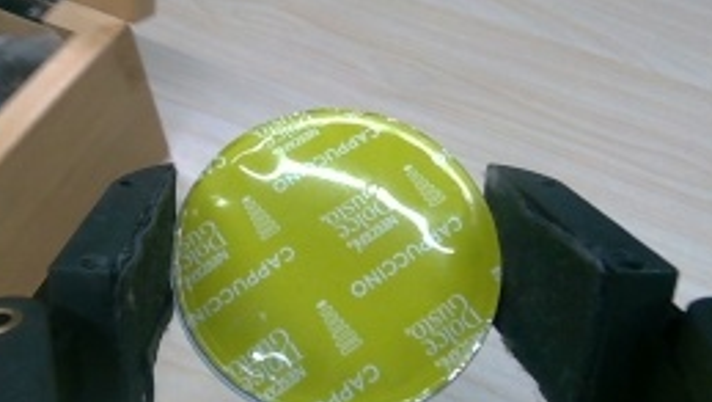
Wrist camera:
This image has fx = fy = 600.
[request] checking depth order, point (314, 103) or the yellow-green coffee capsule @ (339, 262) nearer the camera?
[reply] The yellow-green coffee capsule @ (339, 262).
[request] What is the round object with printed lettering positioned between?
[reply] It is between the two dark gripper fingers.
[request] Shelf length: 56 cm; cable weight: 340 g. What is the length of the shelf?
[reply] The shelf is 56 cm long.
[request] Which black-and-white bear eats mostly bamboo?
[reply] The giant panda
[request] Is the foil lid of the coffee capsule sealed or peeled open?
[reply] Sealed
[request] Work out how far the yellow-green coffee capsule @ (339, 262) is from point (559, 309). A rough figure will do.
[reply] Around 28 mm.
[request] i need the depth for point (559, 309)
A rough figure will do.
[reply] Around 78 mm.
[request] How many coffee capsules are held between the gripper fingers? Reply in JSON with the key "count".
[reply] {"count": 1}
